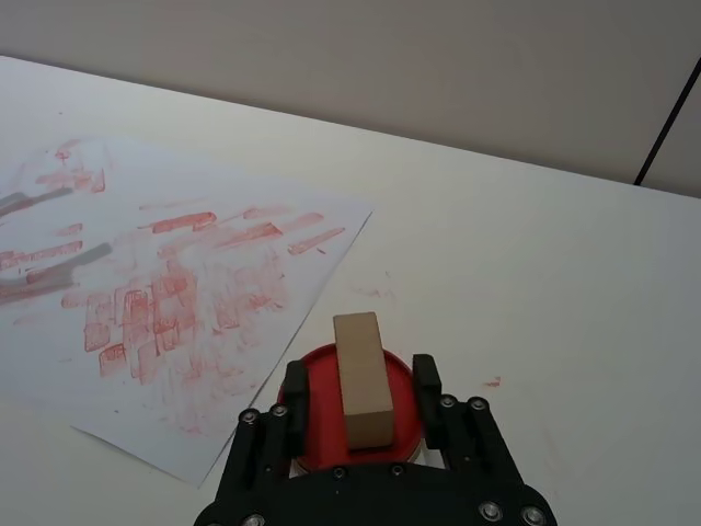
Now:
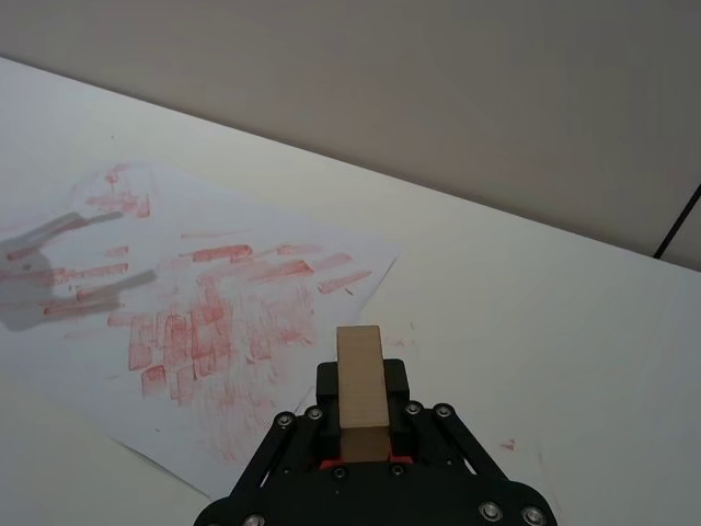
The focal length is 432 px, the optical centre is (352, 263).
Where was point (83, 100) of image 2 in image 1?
[29, 77]
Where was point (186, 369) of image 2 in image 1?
[148, 345]
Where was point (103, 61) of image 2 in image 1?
[46, 33]
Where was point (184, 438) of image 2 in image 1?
[147, 417]
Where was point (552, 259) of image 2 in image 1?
[537, 200]
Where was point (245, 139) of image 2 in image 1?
[206, 104]
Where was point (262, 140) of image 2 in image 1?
[224, 104]
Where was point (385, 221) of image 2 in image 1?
[357, 176]
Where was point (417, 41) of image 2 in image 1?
out of view
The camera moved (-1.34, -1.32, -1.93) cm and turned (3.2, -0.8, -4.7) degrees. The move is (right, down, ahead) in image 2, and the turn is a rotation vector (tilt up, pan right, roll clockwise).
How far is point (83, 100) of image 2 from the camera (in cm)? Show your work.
Same point in image 1: (29, 77)
Lens distortion: small
With the camera's turn undone = (29, 77) rotated by (-3.2, 0.8, 4.7) degrees = (60, 82)
Shift in x = 60 − 83 = -23 px
Pixels from centre = 60 − 352 = -292 px
Depth = (focal length × move right − pixels from centre × move ahead) / shift = (432 × (-1.34) − (-292) × (-1.93)) / (-23) = (-578.88 − 563.56) / (-23) = -1142.44 / (-23) = 49.7 cm
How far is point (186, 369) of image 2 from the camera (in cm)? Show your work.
Same point in image 1: (148, 345)
Lens distortion: small
With the camera's turn undone = (148, 345) rotated by (-3.2, 0.8, 4.7) degrees = (146, 353)
Shift in x = 146 − 186 = -40 px
Pixels from centre = 146 − 352 = -206 px
Depth = (focal length × move right − pixels from centre × move ahead) / shift = (432 × (-1.34) − (-206) × (-1.93)) / (-40) = (-578.88 − 397.58) / (-40) = -976.46 / (-40) = 24.4 cm
